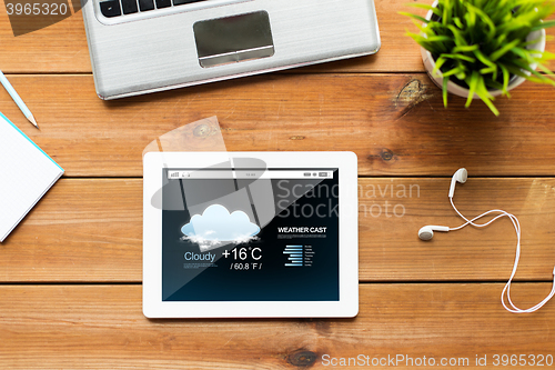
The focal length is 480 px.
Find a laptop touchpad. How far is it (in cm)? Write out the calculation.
Pixel: (233, 39)
Edges: (197, 45), (271, 32)
Size in the image = √((271 − 197)² + (45 − 32)²) = 75 px
Physical size ≈ 8.4 cm
Distance = focal length × physical size / size in the image = 480 × 8.4 / 75 = 53.8 cm
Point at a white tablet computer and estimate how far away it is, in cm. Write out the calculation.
Pixel: (250, 235)
Edges: (143, 239), (356, 232)
Size in the image = √((356 − 143)² + (239 − 232)²) = 213 px
Physical size ≈ 24.6 cm
Distance = focal length × physical size / size in the image = 480 × 24.6 / 213 = 55.4 cm
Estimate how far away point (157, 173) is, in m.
0.554
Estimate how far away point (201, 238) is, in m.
0.553
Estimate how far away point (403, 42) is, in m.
0.562
